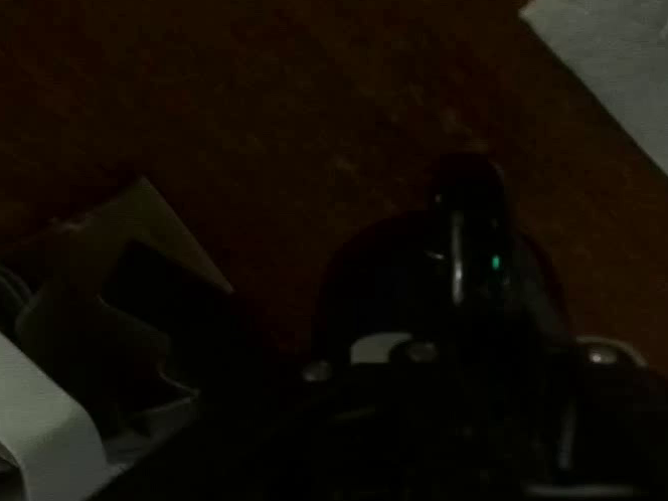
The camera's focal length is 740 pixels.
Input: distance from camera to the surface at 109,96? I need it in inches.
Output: about 11.4 inches
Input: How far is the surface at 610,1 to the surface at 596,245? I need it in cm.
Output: about 9.8 centimetres
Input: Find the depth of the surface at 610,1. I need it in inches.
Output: about 9.4 inches
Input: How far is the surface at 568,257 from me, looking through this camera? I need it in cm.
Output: about 30.1 centimetres
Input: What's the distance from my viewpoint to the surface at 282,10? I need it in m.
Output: about 0.261 metres
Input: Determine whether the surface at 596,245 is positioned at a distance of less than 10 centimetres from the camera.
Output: no
